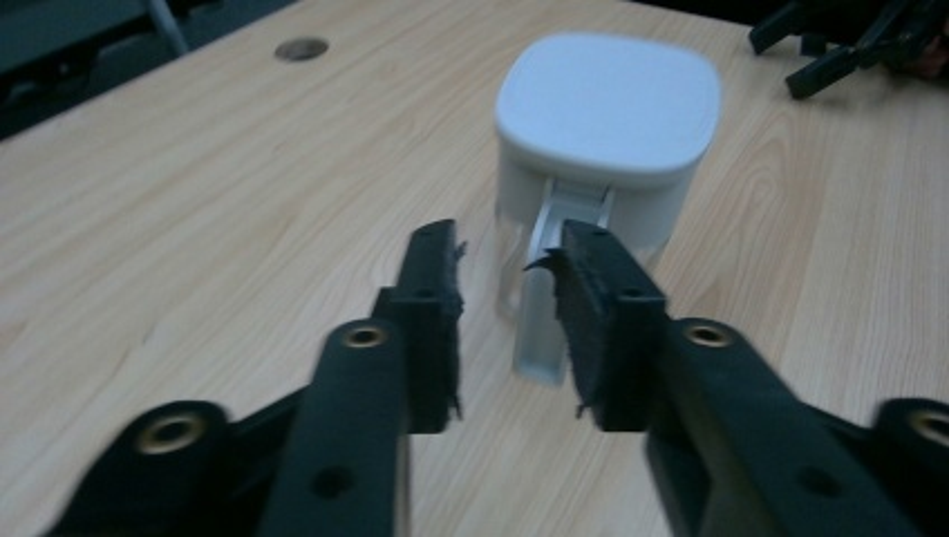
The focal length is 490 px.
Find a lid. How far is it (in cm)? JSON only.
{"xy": [607, 97], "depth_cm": 17.8}
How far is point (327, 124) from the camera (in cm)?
36.9
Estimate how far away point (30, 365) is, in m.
0.23
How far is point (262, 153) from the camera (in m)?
0.35
